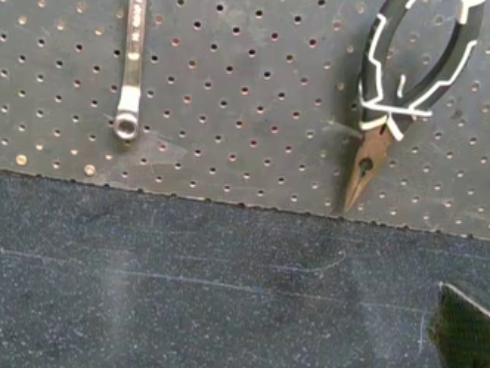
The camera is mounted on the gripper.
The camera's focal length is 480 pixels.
how to center the jaws on the wrench at (133, 6)? left or right, up or down, how much
Answer in centimeters. Digits only. Use signs: + is right and down.
-5, -1
Compute the depth of the wrench at (133, 6) in camera coordinates. Answer in centimeters. Digits only.
31
